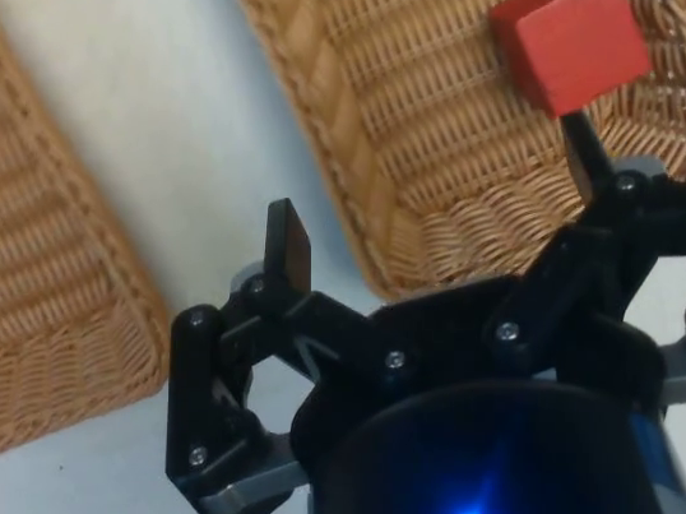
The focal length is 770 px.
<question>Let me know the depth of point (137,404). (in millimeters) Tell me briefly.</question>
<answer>It's 505 millimeters away.</answer>
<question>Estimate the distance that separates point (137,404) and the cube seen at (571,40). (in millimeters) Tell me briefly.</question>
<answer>About 342 millimeters apart.</answer>
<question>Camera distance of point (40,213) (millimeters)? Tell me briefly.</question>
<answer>Maybe 432 millimeters.</answer>
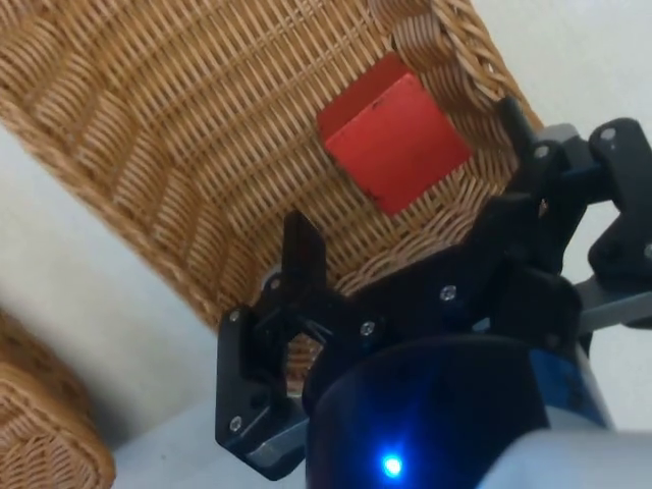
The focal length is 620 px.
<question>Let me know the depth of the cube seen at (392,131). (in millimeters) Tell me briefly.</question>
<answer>It's 275 millimeters away.</answer>
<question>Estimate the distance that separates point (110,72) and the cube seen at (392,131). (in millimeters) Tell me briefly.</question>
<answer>About 145 millimeters apart.</answer>
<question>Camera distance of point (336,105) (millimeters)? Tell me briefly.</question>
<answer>Maybe 305 millimeters.</answer>
